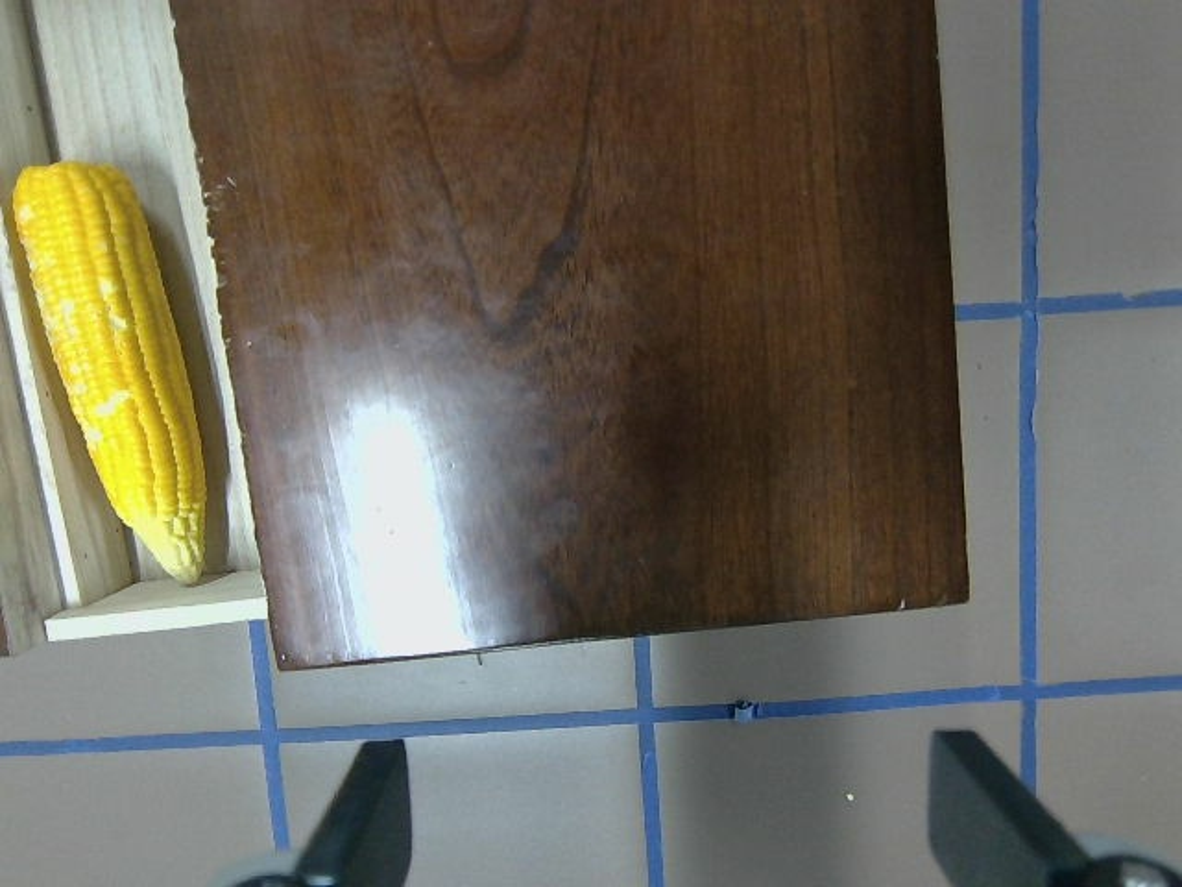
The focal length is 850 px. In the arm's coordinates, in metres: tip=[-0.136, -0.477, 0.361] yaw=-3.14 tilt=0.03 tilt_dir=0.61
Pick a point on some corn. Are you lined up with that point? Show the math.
Corn: pixel (80, 217)
Where the gripper would land: (638, 551)
Gap right in the picture ≈ -0.234 m
Gap up in the picture ≈ 0.131 m
Picture right, in the arm's axes = (cos(yaw), sin(yaw)) = (cos(-3.14), sin(-3.14)) = (-1.000, -0.002)
Picture up, in the arm's axes = (-sin(yaw), cos(yaw)) = (0.002, -1.000)
Move = gap right · picture right + gap up · picture up = -0.234 · (-1.000, -0.002) + 0.131 · (0.002, -1.000) = (0.234, -0.131) m
New position = tip + move = (-0.136, -0.477) + (0.234, -0.131) = (0.098, -0.608) m
Distance to move = √(0.234² + (-0.131)²) = 0.268 m
Lined up (within 0.02 m)? 0.268 ≥ 0.02, so no
